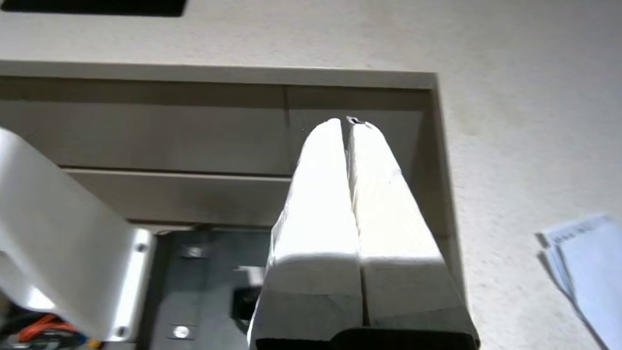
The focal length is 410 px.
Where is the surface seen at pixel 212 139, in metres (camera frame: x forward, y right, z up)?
(0.757, -0.186, 0.068)

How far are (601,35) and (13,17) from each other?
96.7 cm

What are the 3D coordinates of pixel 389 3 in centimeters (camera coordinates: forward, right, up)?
(65.0, 12.8, 28.2)

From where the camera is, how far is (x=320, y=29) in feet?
2.073

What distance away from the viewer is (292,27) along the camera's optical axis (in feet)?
2.084

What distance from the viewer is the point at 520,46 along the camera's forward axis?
60.1cm

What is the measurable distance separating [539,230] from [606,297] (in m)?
0.090

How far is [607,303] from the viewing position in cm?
42.6

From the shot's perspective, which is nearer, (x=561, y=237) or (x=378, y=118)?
(x=561, y=237)

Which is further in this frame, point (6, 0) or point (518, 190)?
point (6, 0)

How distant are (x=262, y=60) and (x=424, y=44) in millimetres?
249

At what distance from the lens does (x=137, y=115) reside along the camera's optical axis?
69.4cm

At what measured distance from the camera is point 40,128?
0.734m

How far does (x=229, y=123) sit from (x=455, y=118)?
37.5 cm

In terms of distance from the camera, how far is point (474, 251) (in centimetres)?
46.7

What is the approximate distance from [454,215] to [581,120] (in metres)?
0.234

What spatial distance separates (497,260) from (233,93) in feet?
1.432

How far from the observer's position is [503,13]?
632 millimetres

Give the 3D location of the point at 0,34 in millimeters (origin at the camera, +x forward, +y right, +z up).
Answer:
(659, -529, 239)

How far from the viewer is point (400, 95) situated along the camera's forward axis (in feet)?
2.021

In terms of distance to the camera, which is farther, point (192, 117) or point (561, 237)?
point (192, 117)
